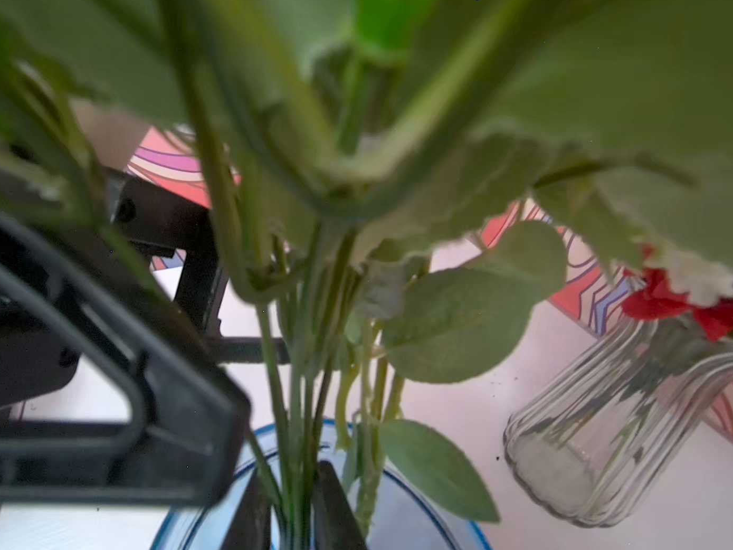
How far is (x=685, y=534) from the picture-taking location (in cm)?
37.4

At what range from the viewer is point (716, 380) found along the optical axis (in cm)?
27.0

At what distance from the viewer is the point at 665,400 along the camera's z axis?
0.29 m

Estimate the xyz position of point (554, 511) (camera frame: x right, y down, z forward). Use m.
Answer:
(0.162, 0.196, 0.353)

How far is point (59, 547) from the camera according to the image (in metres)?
0.23

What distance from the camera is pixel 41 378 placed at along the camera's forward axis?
0.09m

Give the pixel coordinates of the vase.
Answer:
(410,544)

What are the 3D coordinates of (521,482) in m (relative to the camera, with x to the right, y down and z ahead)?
(0.141, 0.183, 0.368)

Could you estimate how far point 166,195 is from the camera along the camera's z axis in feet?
0.40

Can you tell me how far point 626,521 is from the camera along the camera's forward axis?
37.1 centimetres

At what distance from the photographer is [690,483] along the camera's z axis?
1.373 feet
